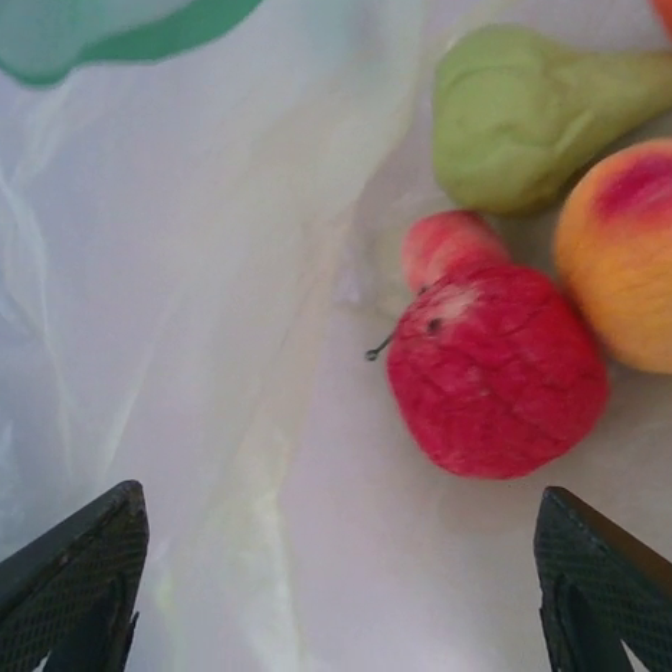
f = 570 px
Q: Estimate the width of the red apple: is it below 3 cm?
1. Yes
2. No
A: 2.
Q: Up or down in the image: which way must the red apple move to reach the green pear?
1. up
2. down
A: 1.
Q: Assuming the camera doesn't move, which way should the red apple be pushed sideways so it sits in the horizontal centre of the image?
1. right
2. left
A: 2.
